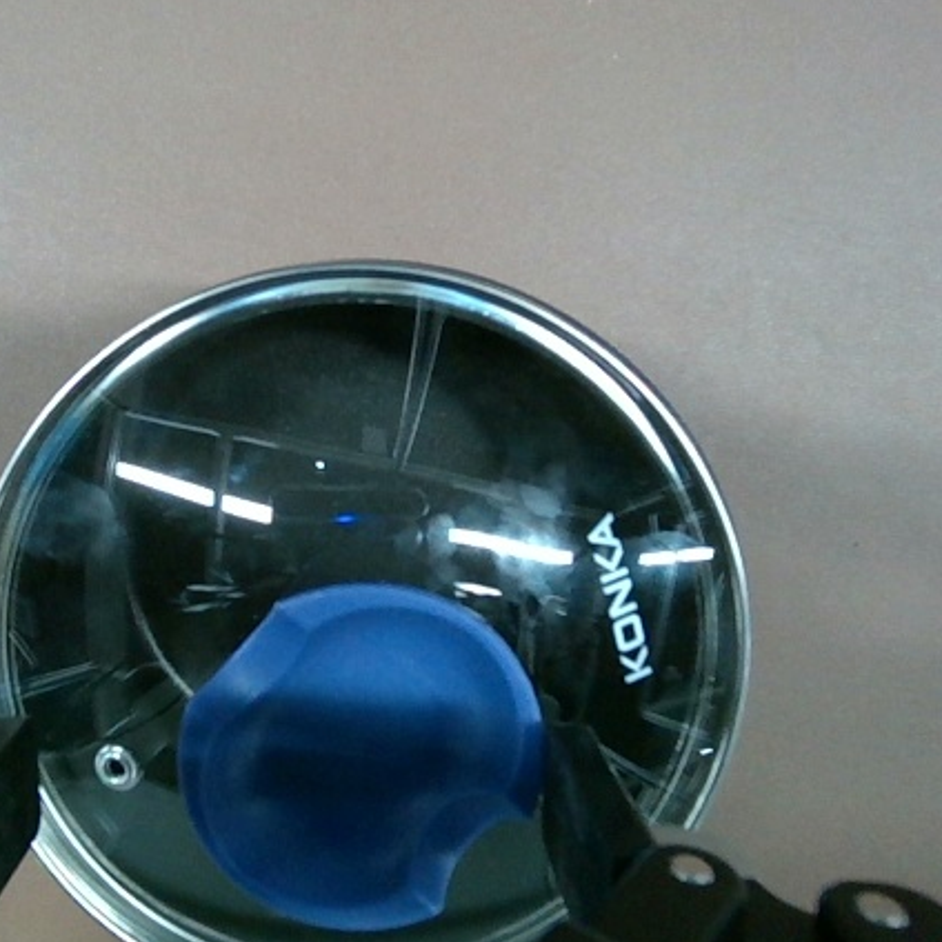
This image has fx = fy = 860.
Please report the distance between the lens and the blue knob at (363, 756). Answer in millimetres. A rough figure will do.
141
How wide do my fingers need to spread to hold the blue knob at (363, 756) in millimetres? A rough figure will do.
59
